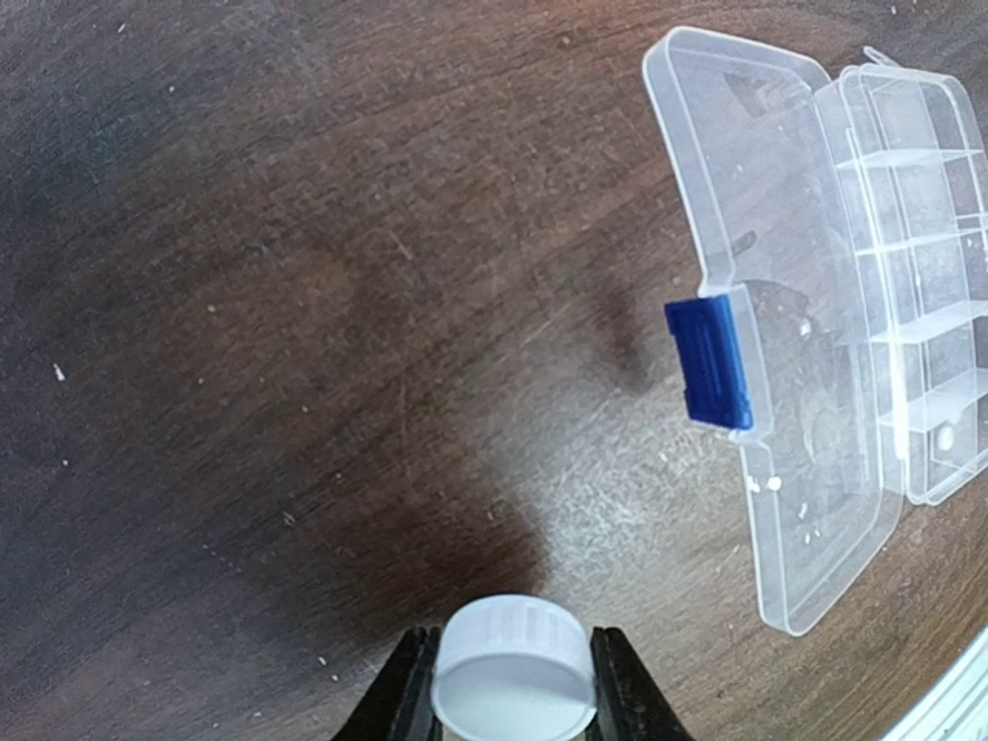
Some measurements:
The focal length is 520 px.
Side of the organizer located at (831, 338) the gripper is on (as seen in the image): left
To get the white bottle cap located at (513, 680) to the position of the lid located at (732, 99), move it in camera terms 5.6 cm right, 12.0 cm up and 3.6 cm forward.
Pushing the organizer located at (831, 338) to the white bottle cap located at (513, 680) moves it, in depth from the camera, closer
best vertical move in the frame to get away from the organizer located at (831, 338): down
